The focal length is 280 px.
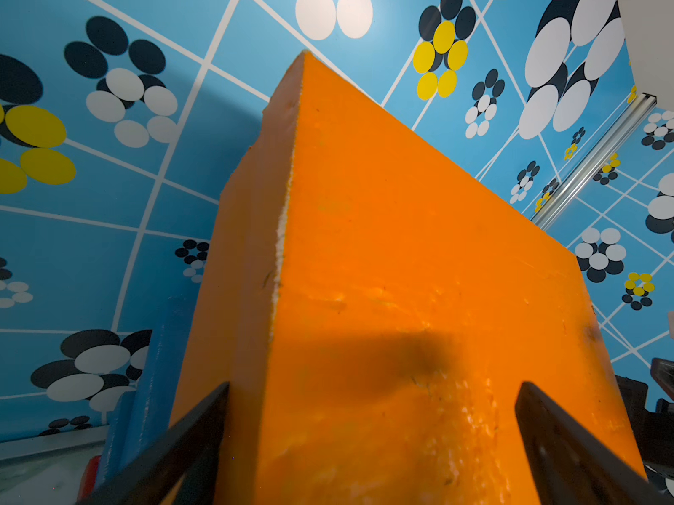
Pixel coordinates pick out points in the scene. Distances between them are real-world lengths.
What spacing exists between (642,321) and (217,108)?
79.3cm

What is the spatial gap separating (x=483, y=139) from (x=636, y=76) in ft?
1.18

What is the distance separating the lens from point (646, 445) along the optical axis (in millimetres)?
241

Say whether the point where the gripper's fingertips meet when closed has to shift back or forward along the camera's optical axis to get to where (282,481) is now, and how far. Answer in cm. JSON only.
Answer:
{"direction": "back", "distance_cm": 2.1}

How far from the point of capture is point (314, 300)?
9.4 centimetres

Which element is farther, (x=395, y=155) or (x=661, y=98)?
(x=661, y=98)

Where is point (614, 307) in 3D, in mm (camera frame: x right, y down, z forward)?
(584, 110, 530)

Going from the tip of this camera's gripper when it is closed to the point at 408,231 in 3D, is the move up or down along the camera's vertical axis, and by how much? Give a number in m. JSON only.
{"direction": "up", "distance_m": 0.055}

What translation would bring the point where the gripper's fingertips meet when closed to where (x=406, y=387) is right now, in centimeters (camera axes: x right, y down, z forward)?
(1.3, 0.0, 0.6)

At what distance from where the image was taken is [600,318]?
54.9 centimetres

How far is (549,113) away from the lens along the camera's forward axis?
0.46m

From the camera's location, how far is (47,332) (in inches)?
14.99

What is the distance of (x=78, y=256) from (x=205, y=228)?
0.12 metres

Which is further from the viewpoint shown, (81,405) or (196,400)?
(81,405)

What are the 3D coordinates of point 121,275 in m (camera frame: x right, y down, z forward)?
(-0.248, 0.024, 0.369)

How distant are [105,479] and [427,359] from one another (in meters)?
0.30

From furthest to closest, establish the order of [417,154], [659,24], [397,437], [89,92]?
1. [659,24]
2. [89,92]
3. [417,154]
4. [397,437]

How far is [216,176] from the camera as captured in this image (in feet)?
1.10

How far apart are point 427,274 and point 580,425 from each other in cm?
6.9

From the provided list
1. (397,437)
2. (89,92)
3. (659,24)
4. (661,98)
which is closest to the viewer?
(397,437)

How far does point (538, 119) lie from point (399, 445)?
571mm

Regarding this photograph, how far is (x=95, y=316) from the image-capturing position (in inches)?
15.40

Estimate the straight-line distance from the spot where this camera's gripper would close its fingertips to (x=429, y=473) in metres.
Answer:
0.03

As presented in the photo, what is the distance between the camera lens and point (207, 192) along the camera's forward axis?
0.34m

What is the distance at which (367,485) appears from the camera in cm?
8.6

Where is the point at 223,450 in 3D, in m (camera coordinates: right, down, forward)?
(-0.033, 0.056, 0.093)

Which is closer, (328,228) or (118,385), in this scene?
(328,228)
